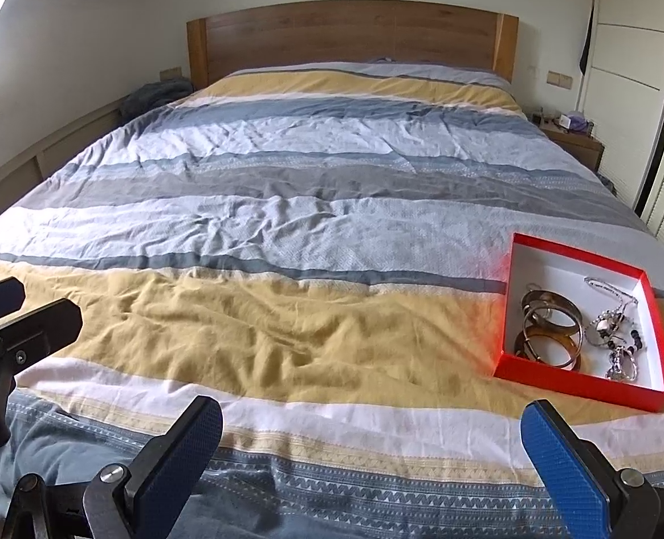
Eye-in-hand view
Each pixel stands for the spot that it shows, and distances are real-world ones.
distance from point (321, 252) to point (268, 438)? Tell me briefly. Around 26.5 centimeters, point to point.
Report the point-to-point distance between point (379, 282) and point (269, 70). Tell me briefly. My estimate is 153.0 centimeters.
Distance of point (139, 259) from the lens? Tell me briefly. Close to 46.8 centimeters.
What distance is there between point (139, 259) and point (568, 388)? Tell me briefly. Looks like 56.4 centimeters.
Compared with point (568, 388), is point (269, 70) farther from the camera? yes
